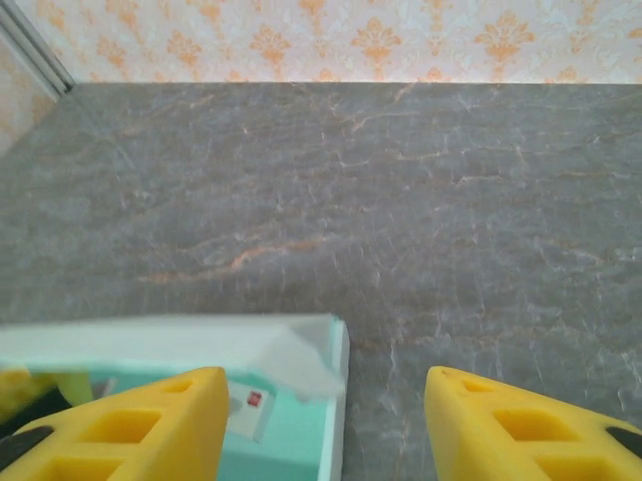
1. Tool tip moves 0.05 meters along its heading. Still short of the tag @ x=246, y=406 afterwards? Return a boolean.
True
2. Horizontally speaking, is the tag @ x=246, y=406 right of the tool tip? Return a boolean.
False
